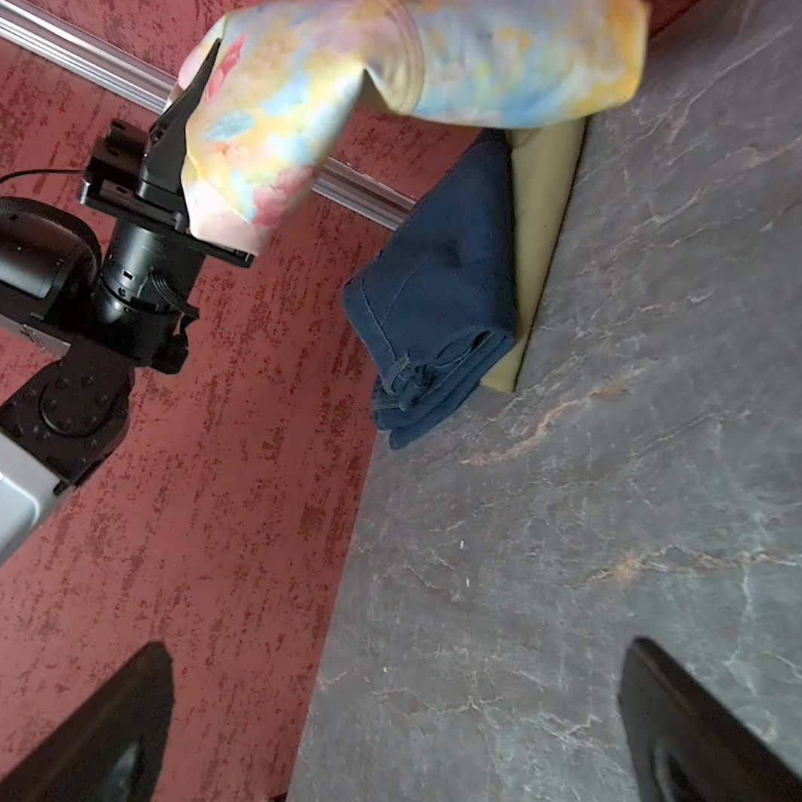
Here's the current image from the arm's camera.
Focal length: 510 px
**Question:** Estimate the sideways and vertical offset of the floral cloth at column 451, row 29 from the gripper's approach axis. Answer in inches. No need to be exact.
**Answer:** 1 inch right, 5 inches up

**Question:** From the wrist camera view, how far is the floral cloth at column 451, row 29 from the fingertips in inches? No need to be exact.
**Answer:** 9 inches

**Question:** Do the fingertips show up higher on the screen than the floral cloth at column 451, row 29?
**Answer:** no

